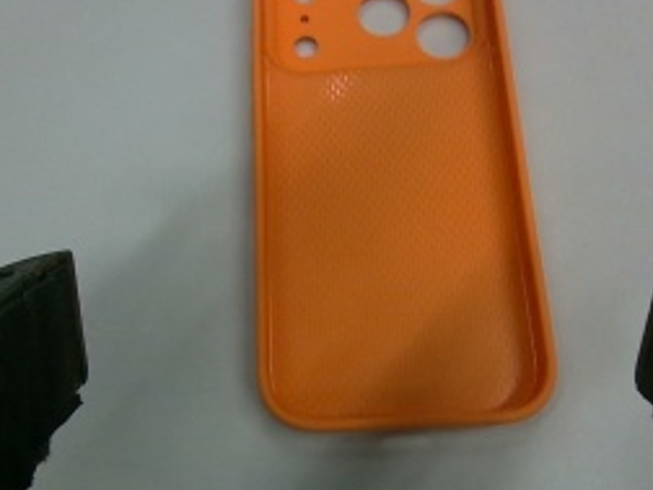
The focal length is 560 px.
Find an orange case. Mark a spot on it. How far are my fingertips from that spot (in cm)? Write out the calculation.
Where the fingertips would meet: at (356, 292), depth ≈ 11.4 cm
Orange case: at (405, 330), depth ≈ 15.3 cm
Forward = object depth - fingertip depth = 15.3 - 11.4 = 3.9 cm
Right of the fingertips ≈ 1.7 cm
Down from the fingertips ≈ 1.3 cm
Total distance = sqrt(forward^2 + right^2 + down^2) = sqrt(3.9^2 + 1.7^2 + 1.3^2) = 4.4 cm
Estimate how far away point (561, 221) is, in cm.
15.9
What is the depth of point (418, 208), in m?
0.16
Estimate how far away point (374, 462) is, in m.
0.14
